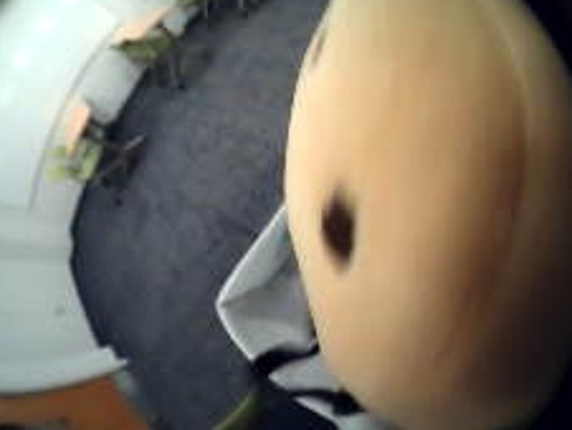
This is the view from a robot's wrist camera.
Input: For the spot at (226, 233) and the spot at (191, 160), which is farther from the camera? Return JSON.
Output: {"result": "spot at (191, 160)"}
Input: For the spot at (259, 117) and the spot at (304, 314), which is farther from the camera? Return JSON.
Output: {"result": "spot at (259, 117)"}
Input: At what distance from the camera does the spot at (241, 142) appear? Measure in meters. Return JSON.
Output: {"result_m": 1.28}
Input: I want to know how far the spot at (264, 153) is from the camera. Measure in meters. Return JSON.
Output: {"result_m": 1.21}
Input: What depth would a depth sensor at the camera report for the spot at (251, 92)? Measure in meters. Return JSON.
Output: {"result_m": 1.33}
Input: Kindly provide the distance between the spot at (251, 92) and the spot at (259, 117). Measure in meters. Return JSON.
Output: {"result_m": 0.28}
